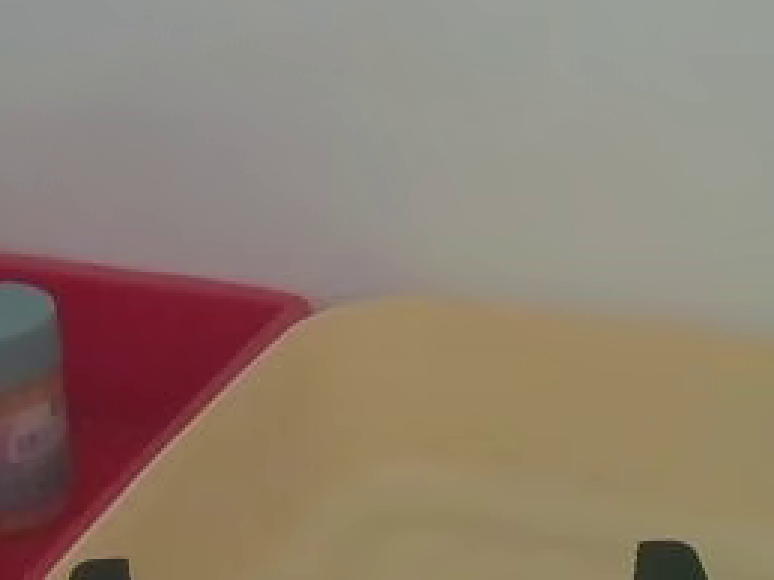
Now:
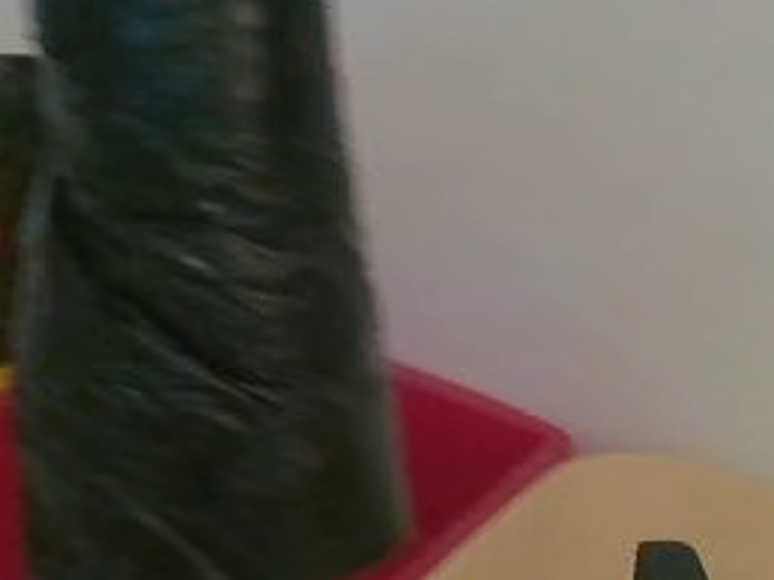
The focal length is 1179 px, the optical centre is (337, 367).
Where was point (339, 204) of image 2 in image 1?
moved
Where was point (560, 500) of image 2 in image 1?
[298, 362]
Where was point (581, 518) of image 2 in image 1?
[326, 377]
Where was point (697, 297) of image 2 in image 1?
[392, 131]
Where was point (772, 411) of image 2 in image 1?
[489, 228]
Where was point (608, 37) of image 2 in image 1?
out of view
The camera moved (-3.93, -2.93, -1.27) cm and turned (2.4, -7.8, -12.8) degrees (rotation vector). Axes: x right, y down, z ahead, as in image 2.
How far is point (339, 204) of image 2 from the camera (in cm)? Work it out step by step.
Match in image 1: it moved, so can't triangulate
Depth ≈ 18.1 cm
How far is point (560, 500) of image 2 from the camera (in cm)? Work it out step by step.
Match in image 1: (298, 362)
Lens distortion: small
With the camera's turn undone = (298, 362) rotated by (-2.4, 7.8, 12.8) degrees = (454, 421)
Disparity in x = 454 - 560 = -106 px
Pixels from centre = 454 - 337 = 117 px
Depth = (focal length * move right - pixels from centre * move ahead) / disparity = (1179 * (-3.93) - 117 * (-1.27)) / (-106) = (-4633.47 - (-148.59)) / (-106) = -4484.88 / (-106) = 42.3 cm
